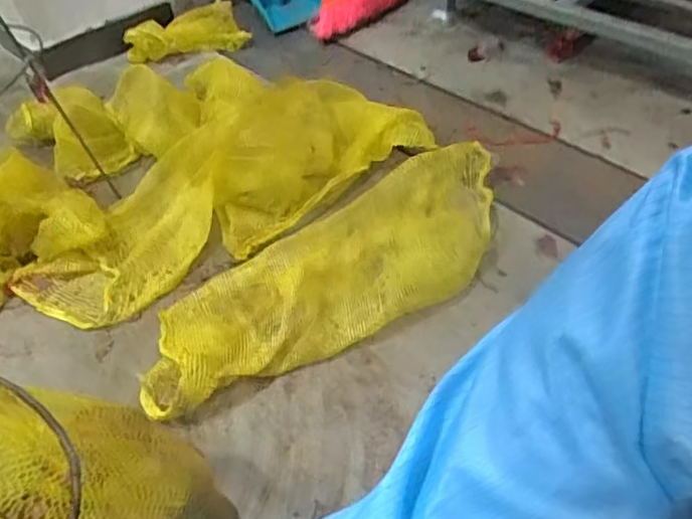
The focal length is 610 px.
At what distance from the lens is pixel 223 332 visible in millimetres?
1134

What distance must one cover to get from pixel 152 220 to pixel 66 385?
426mm

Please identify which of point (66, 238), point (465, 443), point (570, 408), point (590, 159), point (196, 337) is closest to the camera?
point (570, 408)

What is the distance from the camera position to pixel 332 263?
1.176 metres

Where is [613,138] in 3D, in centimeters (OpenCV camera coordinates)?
(77.3, -35.1, 176.4)

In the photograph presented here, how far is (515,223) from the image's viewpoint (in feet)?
4.586

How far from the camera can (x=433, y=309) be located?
122.5cm

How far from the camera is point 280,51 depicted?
2544mm

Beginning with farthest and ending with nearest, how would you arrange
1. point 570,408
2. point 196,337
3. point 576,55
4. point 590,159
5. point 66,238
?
1. point 576,55
2. point 590,159
3. point 66,238
4. point 196,337
5. point 570,408

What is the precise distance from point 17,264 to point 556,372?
4.380 ft

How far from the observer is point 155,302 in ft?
4.218

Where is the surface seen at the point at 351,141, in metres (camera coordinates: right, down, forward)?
(0.015, -0.313, 1.615)

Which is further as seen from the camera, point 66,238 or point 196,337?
point 66,238

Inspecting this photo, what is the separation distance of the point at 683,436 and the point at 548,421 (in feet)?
0.165

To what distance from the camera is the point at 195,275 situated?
4.363ft

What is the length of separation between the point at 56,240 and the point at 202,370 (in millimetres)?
491

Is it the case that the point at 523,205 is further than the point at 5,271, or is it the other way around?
the point at 523,205

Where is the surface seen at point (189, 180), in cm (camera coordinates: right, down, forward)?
(-36.1, -18.2, 140.8)

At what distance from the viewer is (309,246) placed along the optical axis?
1323 millimetres

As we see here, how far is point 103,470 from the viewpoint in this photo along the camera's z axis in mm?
590

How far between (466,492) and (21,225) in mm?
1308

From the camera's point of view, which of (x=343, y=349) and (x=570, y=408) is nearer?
(x=570, y=408)

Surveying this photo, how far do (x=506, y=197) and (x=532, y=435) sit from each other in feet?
4.186
